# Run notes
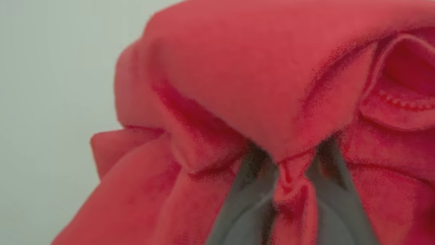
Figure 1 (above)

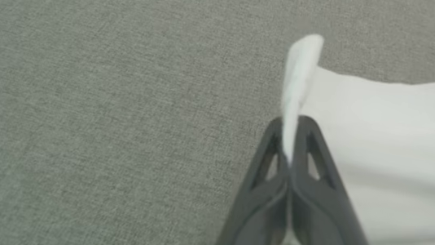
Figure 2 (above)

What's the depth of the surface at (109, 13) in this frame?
Around 24.4 centimetres
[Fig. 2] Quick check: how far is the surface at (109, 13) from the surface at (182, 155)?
Around 10.8 centimetres
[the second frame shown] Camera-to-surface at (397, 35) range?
Around 25.9 centimetres
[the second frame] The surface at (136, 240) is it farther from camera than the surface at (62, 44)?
No
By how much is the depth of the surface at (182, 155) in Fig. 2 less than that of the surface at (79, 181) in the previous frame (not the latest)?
40.1 centimetres
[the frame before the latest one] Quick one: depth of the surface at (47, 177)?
Around 59.6 centimetres
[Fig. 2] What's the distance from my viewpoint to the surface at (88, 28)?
Around 23.5 centimetres
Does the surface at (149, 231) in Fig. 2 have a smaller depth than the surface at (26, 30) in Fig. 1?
Yes
